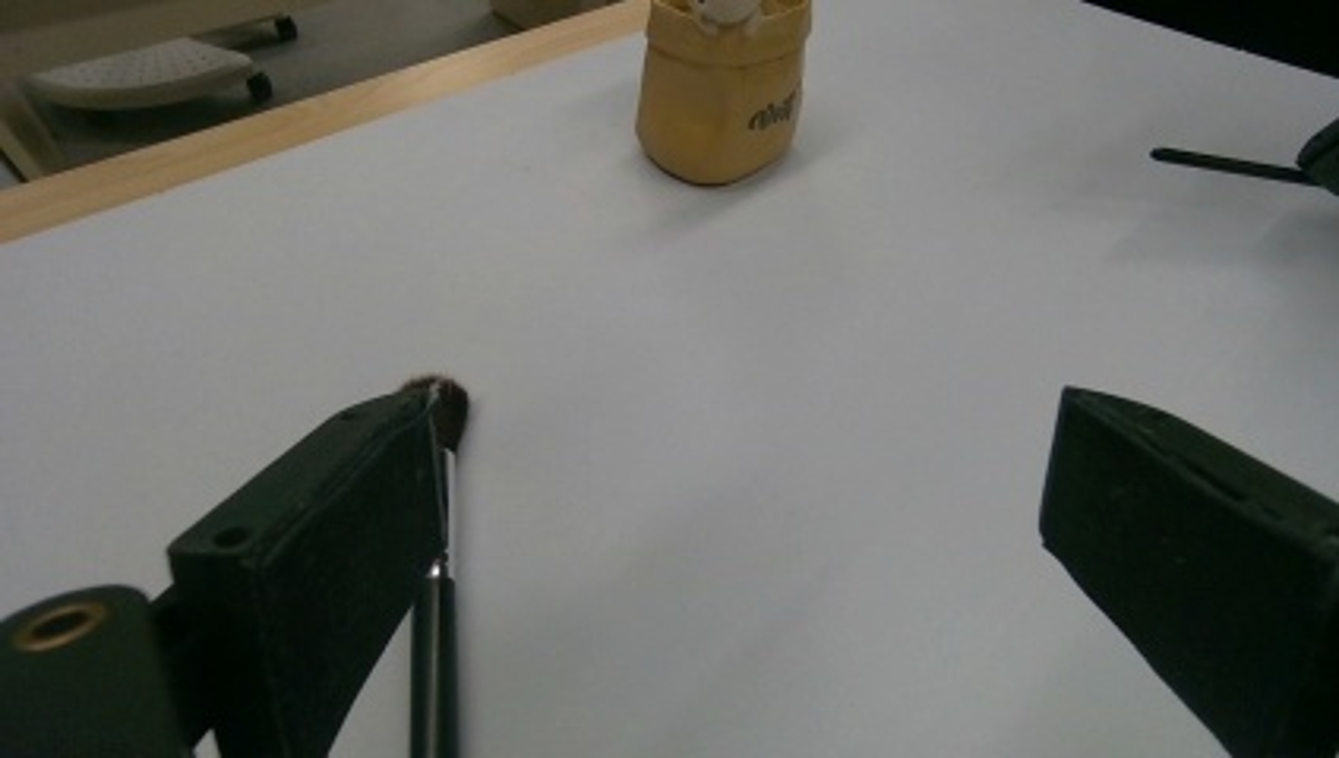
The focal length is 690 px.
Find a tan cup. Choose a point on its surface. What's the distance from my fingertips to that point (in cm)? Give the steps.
Where the fingertips would meet: at (728, 423), depth ≈ 11.4 cm
Tan cup: at (718, 112), depth ≈ 31.3 cm
Ahead = object depth - fingertip depth = 31.3 - 11.4 = 19.9 cm
Right of the fingertips ≈ 1.2 cm
Down from the fingertips ≈ -12.9 cm
Total distance = √(ahead² + right² + down²) = √(19.9² + 1.2² + (-12.9)²) = 23.7 cm
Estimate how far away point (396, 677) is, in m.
0.186
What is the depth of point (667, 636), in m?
0.195
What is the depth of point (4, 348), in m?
0.267
